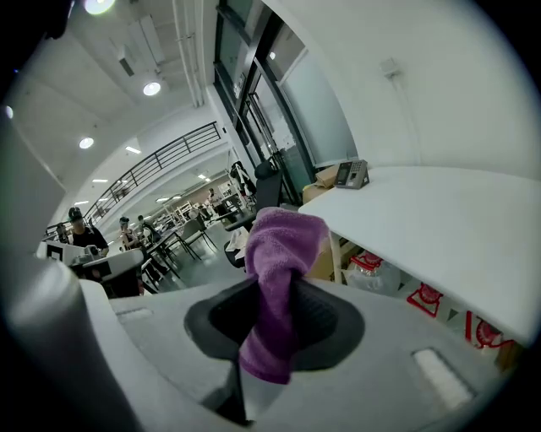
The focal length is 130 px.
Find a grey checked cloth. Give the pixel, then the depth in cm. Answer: Not in the image
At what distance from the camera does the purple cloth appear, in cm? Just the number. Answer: 9.4
